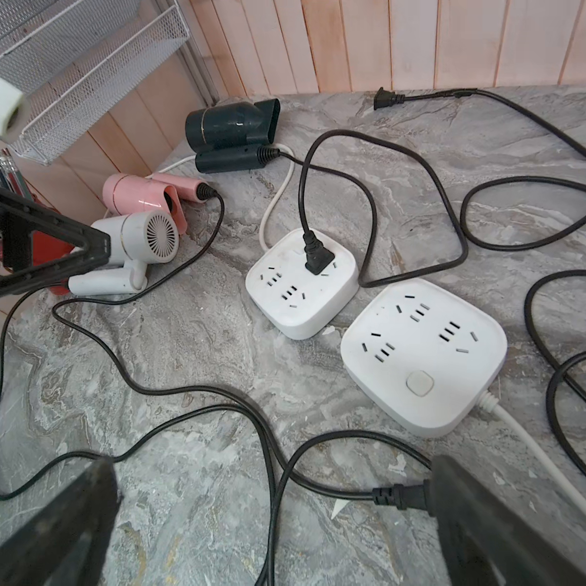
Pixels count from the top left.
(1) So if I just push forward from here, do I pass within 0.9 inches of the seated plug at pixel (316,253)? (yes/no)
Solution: no
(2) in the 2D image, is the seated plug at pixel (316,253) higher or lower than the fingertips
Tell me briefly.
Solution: In the 2D image, the seated plug at pixel (316,253) appears higher than the fingertips.
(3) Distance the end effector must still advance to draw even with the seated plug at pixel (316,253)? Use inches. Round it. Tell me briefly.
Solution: Still 9 inches.
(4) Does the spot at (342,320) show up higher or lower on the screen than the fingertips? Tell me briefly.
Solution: In the image, the spot at (342,320) appears higher than the fingertips.
